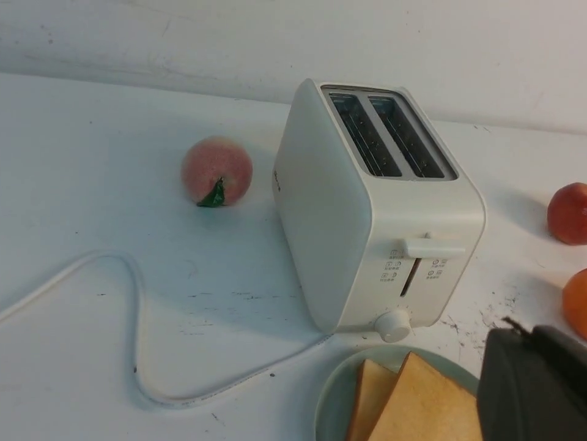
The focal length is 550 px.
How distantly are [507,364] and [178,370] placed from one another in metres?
0.399

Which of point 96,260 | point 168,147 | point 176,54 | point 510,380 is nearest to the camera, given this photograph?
point 510,380

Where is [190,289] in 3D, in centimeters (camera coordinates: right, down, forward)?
(-9.8, 6.6, 52.8)

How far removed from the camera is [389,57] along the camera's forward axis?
2.671ft

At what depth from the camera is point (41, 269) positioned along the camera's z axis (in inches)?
20.06

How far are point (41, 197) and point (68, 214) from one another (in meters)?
0.038

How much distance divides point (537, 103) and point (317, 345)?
64.7cm

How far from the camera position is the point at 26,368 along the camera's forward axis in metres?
0.435

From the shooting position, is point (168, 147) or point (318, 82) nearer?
point (318, 82)

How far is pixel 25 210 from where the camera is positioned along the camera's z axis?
0.558m

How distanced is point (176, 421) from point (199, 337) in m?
0.080

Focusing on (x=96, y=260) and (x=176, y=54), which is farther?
(x=176, y=54)

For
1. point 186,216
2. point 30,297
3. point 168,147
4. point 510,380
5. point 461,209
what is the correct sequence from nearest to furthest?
point 510,380 < point 461,209 < point 30,297 < point 186,216 < point 168,147

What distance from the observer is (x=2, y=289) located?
0.484 meters

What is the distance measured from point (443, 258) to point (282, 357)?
16.7 centimetres

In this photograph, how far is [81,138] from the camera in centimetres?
66.5

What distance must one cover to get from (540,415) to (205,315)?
0.445m

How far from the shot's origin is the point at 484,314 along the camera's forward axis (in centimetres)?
58.8

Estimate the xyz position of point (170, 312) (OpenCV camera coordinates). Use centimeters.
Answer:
(-11.1, 8.4, 50.4)

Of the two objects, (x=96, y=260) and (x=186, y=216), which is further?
(x=186, y=216)

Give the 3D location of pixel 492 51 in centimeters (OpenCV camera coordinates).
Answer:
(30.1, -25.6, 83.6)

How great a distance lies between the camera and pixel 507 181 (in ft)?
2.655

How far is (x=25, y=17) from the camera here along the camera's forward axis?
69.9 centimetres
